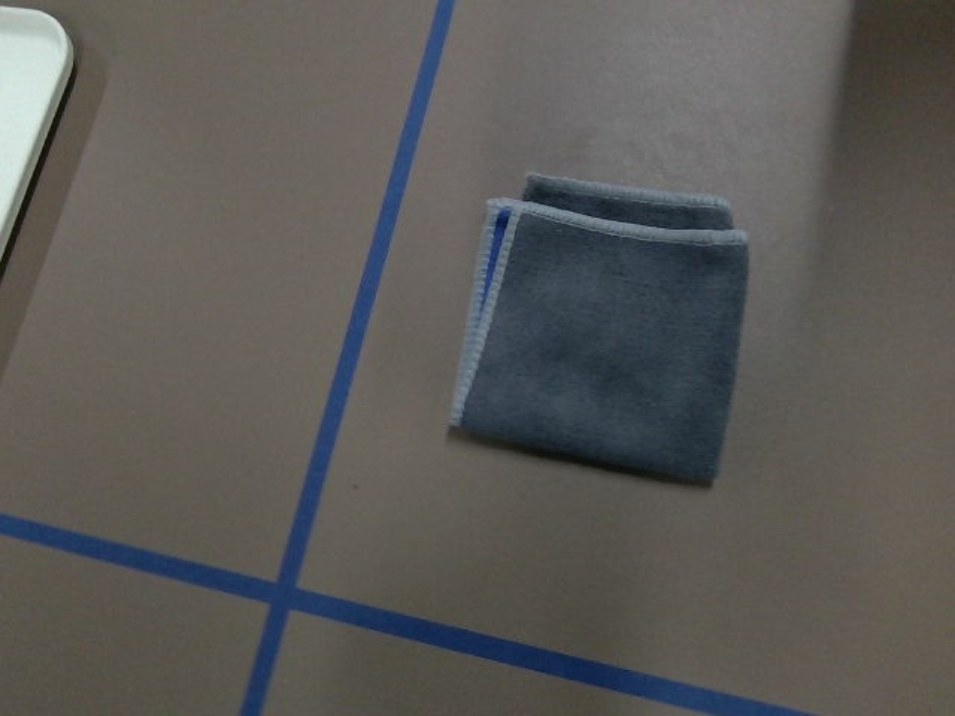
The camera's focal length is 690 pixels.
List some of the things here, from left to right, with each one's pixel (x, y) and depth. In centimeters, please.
- white tray: [36, 52]; 41.4 cm
- gray folded cloth: [603, 325]; 32.9 cm

